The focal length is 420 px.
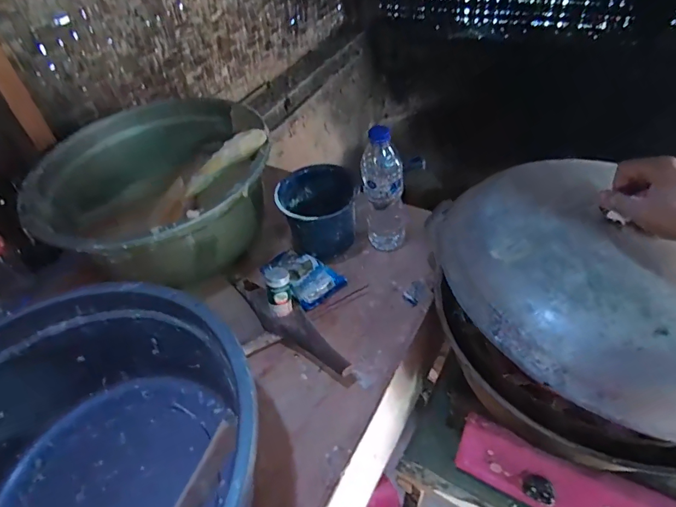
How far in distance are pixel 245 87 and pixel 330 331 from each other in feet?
3.418

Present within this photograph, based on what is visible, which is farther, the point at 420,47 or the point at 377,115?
the point at 377,115

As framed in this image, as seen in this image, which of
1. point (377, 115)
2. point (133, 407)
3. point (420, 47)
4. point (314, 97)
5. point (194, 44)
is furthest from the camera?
point (377, 115)

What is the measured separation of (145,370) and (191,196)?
0.301 m

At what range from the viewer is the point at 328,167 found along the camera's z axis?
0.731 metres

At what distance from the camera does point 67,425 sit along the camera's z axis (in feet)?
1.972

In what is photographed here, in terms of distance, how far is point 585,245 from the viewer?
0.482 m

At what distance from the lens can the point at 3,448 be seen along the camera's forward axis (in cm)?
55.0

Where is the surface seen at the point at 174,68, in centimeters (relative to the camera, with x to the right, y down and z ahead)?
(-42.6, -48.3, 109.4)

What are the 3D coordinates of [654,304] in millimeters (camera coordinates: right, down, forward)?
(322, 52, 426)

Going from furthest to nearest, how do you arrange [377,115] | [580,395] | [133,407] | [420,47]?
[377,115] > [420,47] > [133,407] > [580,395]

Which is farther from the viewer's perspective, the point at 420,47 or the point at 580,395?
the point at 420,47

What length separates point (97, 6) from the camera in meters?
0.887

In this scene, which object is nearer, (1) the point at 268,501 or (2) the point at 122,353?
(1) the point at 268,501

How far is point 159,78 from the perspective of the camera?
3.546 feet

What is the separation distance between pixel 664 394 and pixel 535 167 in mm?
338

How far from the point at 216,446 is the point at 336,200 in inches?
19.71

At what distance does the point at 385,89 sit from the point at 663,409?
174.3cm

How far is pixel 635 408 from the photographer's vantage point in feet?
1.312

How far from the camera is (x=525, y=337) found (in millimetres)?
444

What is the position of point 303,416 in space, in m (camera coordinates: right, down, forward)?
(-0.047, 0.226, 0.582)

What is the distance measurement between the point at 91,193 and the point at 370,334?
2.039ft

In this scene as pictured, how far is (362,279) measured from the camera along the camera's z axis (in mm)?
721
